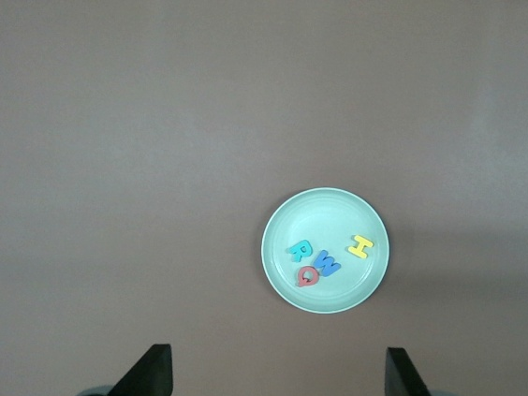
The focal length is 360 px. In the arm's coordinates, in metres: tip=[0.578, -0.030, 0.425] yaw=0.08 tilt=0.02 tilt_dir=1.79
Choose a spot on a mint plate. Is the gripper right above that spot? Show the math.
Mint plate: pixel (323, 260)
Where the gripper would land: (297, 248)
Error right in the image: about 0.042 m
Error up in the image: about -0.020 m
Image right, in the arm's axes = (cos(yaw), sin(yaw)) = (cos(0.08), sin(0.08)) = (0.997, 0.080)
Image up, in the arm's axes = (-sin(yaw), cos(yaw)) = (-0.080, 0.997)
Move = error right * image right + error up * image up = 0.042 * (0.997, 0.080) + (-0.020) * (-0.080, 0.997) = (0.043, -0.017) m
Goal = tip + move = (0.578, -0.030) + (0.043, -0.017) = (0.621, -0.047) m
Distance to move = sqrt(0.043^2 + (-0.017)^2) = 0.046 m
Lined up (within 0.02 m)? 0.046 >= 0.02, so no
